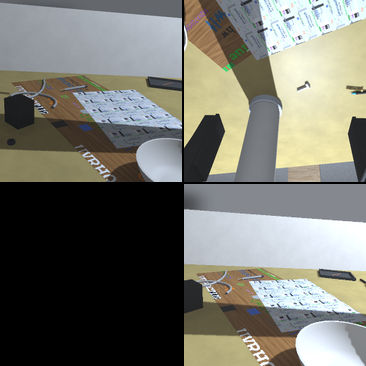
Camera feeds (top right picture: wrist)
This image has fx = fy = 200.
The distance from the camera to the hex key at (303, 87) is 496 millimetres.
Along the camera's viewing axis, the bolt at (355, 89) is 485 millimetres out.
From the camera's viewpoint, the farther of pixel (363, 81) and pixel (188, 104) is pixel (188, 104).
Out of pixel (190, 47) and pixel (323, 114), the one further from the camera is pixel (323, 114).
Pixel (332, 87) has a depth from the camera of 497 millimetres.
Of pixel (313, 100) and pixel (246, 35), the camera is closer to pixel (246, 35).
